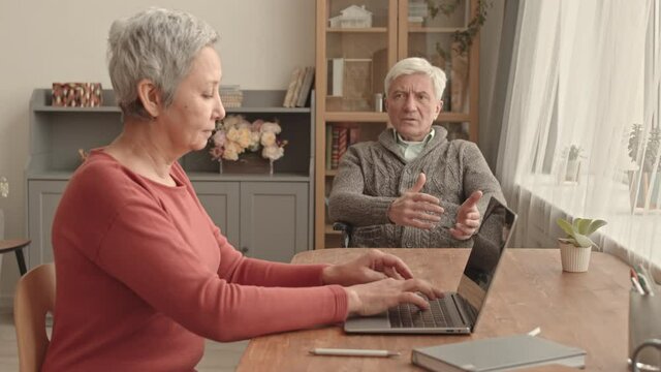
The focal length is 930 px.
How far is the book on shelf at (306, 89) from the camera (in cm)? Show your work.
Opposite edges: (312, 66), (299, 107)
Actual span ≈ 22.6 cm
Span in the image = sqrt((312 - 299)^2 + (107 - 66)^2) = 43 px
Distance = focal length * actual span / span in the image = 930 * 22.6 / 43 = 488.8 cm
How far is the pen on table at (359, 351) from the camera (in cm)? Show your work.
Opposite edges: (309, 351), (398, 354)
Actual span ≈ 16.0 cm
Span in the image = sqrt((398 - 309)^2 + (354 - 351)^2) = 89 px
Distance = focal length * actual span / span in the image = 930 * 16.0 / 89 = 167.2 cm
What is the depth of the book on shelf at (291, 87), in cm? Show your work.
Opposite edges: (296, 68), (287, 107)
Actual span ≈ 21.4 cm
Span in the image = sqrt((296 - 287)^2 + (107 - 68)^2) = 40 px
Distance = focal length * actual span / span in the image = 930 * 21.4 / 40 = 497.6 cm
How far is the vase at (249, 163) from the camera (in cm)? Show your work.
Opposite edges: (219, 163), (272, 163)
Actual span ≈ 28.6 cm
Span in the image = 272 - 219 = 53 px
Distance = focal length * actual span / span in the image = 930 * 28.6 / 53 = 501.8 cm
